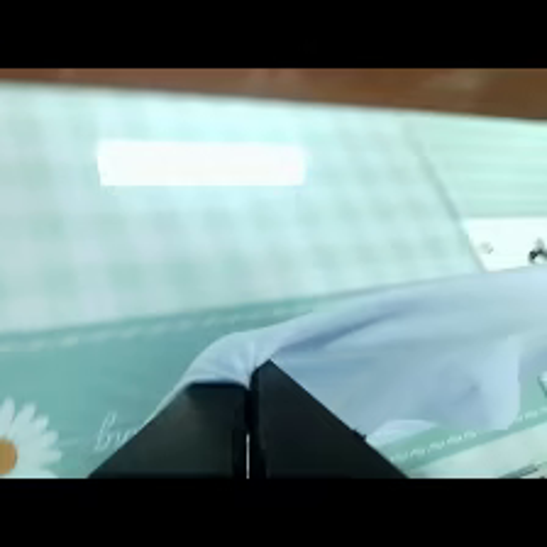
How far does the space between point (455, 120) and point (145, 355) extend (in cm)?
82.0

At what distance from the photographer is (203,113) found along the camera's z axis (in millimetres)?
880

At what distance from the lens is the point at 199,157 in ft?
2.738

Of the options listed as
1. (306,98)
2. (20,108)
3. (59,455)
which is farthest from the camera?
(306,98)

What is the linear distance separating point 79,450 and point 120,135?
424 millimetres

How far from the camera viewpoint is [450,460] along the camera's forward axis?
2.557 ft

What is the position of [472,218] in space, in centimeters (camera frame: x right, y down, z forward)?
(38.3, -11.4, 103.3)

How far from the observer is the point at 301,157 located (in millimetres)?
923

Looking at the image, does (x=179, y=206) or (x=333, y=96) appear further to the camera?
(x=333, y=96)

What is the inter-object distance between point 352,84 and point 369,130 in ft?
0.342

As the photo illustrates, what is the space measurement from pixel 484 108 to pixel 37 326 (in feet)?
3.319

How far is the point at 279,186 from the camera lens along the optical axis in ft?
2.861

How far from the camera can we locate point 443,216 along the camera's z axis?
1.002 metres

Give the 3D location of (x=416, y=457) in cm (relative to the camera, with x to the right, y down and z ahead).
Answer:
(20.8, 22.6, 75.7)

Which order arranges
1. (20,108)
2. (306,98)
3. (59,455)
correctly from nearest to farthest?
(59,455), (20,108), (306,98)

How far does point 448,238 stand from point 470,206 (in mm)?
109

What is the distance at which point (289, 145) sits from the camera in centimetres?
92.5

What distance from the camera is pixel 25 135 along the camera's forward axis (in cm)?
73.2

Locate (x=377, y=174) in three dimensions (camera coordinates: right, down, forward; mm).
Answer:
(204, -182, 980)

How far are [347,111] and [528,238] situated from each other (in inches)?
16.05

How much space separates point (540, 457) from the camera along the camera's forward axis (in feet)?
2.795

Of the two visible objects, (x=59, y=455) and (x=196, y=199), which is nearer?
(x=59, y=455)

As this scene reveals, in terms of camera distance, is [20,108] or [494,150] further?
[494,150]
